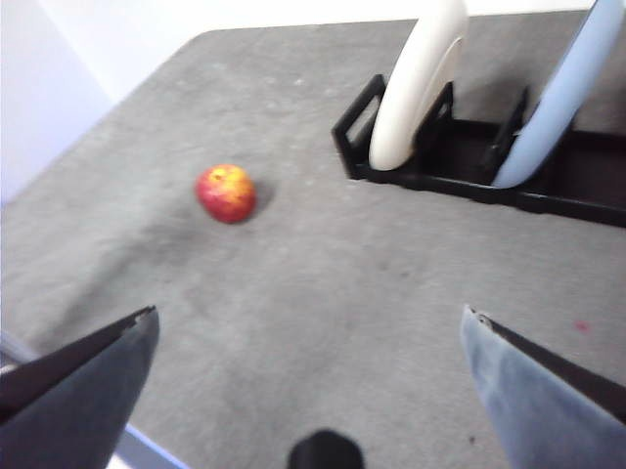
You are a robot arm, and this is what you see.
What's the approach distance from the fingertips to the apple located at (225, 190)?
41.1cm
